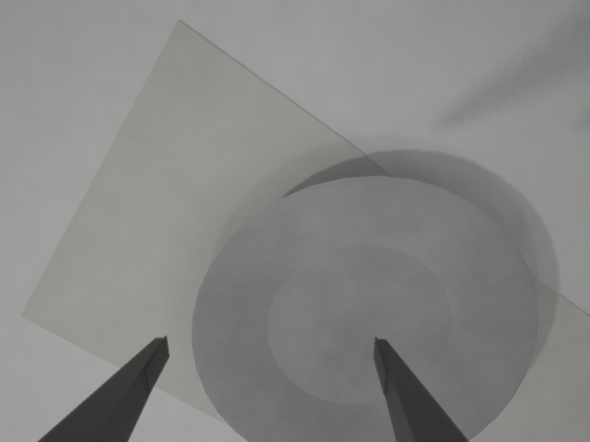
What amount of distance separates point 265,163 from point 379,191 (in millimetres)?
67

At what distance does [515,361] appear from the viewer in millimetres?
231

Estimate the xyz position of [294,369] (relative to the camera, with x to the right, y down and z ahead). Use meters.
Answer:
(0.000, 0.101, 0.251)

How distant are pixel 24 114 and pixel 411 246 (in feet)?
0.77

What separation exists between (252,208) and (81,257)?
0.370 feet

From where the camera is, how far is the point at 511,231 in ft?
0.74

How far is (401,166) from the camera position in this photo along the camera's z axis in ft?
0.71

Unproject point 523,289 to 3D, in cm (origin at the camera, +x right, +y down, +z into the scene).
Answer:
(13.4, 4.0, 21.6)

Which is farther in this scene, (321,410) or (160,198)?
(321,410)

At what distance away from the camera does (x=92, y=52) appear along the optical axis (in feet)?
0.65

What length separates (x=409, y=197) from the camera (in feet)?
0.66

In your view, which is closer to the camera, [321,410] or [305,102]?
[305,102]

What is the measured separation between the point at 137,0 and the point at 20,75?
0.254 ft

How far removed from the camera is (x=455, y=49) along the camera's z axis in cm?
19.7

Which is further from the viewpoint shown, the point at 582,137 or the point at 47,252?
the point at 47,252

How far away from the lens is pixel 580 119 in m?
0.21

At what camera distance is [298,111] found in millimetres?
206
